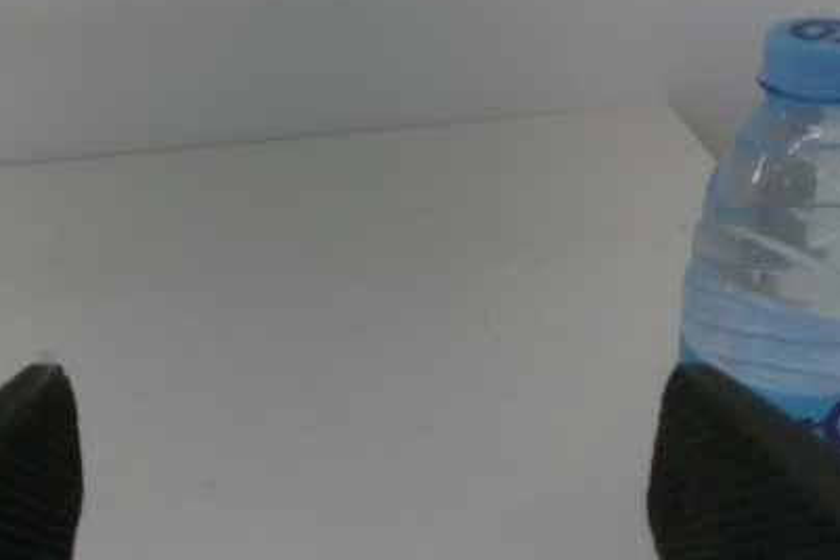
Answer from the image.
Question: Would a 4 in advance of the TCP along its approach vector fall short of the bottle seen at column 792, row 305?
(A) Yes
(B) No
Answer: (A) Yes

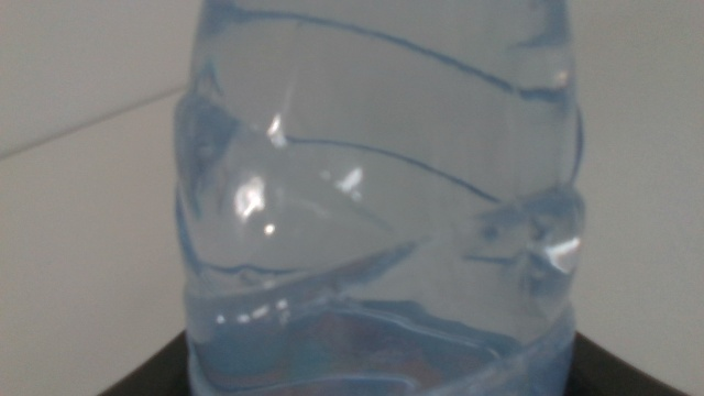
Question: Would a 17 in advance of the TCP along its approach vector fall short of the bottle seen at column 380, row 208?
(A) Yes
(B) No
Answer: (B) No

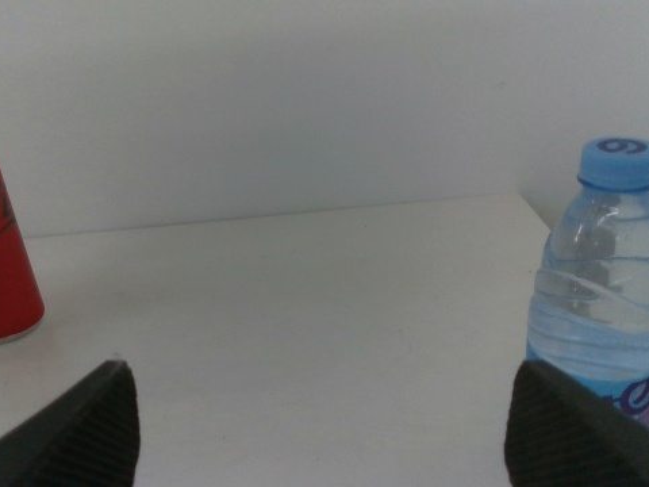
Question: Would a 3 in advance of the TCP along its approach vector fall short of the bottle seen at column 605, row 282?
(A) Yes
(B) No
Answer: (A) Yes

